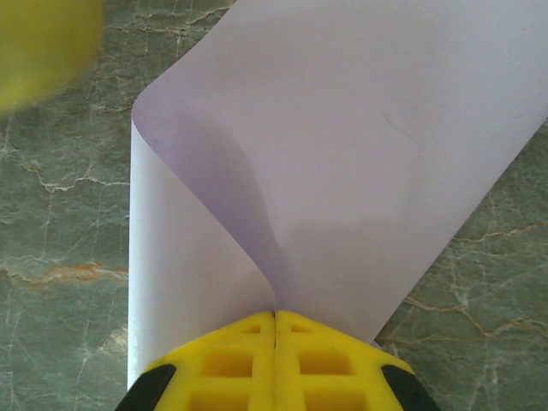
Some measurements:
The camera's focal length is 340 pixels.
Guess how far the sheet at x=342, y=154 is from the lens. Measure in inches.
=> 3.8 in.
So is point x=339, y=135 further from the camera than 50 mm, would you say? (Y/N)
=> Y
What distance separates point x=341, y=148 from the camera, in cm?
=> It's roughly 9.8 cm from the lens.
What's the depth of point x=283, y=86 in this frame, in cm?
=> Approximately 10.4 cm.
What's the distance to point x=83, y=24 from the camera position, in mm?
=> Depth: 123 mm.
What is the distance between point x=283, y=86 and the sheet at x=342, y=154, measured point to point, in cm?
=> Somewhere around 2.9 cm.
